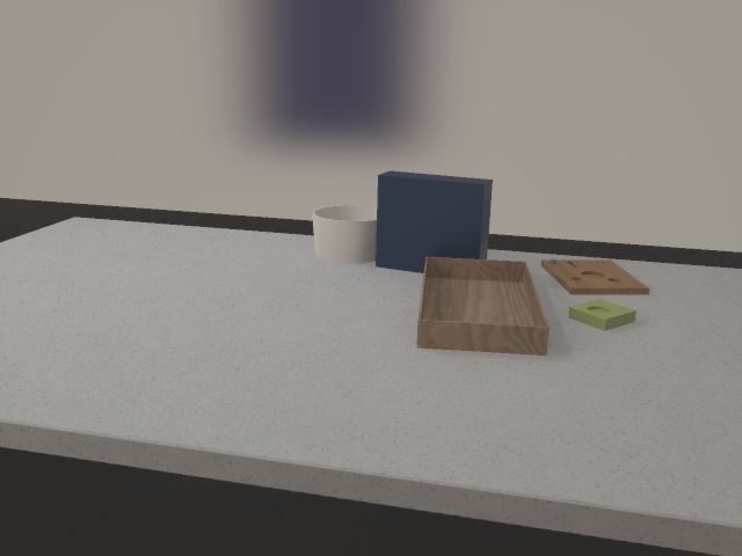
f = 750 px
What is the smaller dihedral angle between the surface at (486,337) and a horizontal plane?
90°
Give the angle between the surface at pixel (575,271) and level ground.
0°
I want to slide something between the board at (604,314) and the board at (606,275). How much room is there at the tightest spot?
64 millimetres
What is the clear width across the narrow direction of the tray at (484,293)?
144 millimetres
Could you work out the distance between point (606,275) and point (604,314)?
209 millimetres
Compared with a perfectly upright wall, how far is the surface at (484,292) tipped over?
90°
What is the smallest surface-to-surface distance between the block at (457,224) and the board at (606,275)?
100 millimetres
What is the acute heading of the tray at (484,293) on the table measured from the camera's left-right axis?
84°
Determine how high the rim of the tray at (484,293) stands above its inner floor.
32 millimetres
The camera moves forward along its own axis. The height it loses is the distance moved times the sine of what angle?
17°
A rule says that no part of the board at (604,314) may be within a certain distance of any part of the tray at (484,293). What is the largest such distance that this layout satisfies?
44 millimetres
